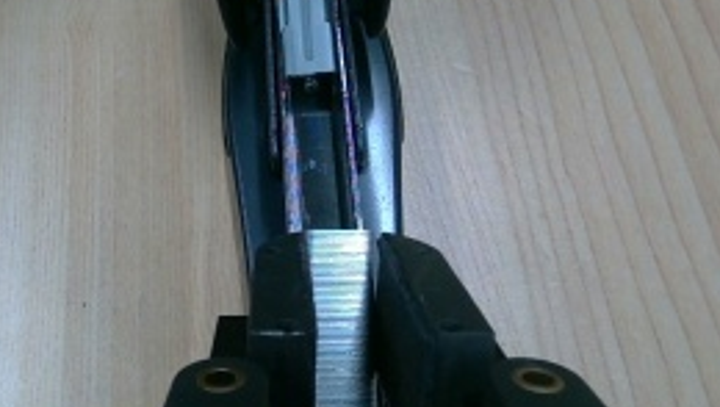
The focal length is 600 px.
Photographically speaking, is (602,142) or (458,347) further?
(602,142)

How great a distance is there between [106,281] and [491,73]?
0.446ft

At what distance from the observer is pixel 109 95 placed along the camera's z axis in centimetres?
19.3

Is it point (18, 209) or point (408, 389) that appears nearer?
point (408, 389)

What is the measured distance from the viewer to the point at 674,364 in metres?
0.166

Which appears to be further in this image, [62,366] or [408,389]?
[62,366]

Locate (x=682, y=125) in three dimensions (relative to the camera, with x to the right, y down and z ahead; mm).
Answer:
(97, -23, 196)

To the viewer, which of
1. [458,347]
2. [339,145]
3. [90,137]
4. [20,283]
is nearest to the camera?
[458,347]

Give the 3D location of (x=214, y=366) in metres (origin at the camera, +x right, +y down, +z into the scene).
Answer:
(-0.017, 0.020, 0.070)

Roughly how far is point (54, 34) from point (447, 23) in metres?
0.134

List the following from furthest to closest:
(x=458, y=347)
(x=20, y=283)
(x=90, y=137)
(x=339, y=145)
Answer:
(x=90, y=137) → (x=20, y=283) → (x=339, y=145) → (x=458, y=347)

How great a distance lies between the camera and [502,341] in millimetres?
167

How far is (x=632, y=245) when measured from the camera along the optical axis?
18.0cm

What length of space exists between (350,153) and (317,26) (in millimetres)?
34

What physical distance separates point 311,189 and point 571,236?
0.266 feet

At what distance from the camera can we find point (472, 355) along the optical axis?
0.074 meters

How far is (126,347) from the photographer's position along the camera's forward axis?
0.161 meters

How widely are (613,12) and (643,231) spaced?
77 millimetres

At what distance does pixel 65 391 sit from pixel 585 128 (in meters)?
0.171

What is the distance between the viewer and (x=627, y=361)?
0.545 ft

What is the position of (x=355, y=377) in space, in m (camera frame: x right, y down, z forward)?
(-0.001, 0.028, 0.097)

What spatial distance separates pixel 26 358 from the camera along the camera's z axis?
158 mm

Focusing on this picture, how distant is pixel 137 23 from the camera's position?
204mm
